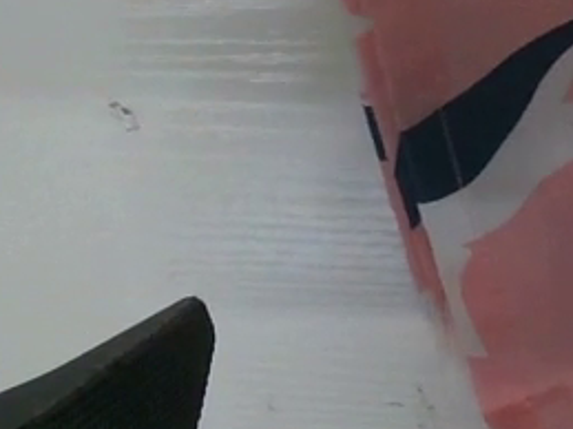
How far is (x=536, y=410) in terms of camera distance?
20.1cm

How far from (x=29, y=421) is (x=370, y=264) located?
0.108 metres

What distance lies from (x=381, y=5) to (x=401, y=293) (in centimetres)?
6.6

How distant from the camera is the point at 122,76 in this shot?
0.184 m

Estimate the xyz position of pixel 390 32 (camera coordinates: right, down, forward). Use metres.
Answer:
(0.020, -0.035, 0.166)

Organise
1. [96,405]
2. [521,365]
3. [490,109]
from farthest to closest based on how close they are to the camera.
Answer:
[521,365]
[490,109]
[96,405]

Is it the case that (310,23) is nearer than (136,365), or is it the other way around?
(136,365)

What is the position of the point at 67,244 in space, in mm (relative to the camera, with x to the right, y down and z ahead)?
(-48, 7, 207)

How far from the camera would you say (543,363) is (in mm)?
195

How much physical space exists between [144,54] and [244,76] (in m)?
0.020

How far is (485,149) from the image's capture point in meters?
0.173

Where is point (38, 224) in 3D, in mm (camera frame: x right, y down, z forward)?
(-54, 2, 206)

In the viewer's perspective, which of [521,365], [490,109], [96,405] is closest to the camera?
[96,405]

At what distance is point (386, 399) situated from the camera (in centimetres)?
21.0

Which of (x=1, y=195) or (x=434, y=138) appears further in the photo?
(x=1, y=195)

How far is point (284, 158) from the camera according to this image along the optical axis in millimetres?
185

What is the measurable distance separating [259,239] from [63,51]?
5.6 cm

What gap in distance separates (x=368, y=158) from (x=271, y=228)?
2.9cm

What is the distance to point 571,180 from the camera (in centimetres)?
17.2

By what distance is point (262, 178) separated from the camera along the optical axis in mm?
188

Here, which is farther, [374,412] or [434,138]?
[374,412]

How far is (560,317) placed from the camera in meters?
0.188

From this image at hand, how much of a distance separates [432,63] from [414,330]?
6.5 centimetres
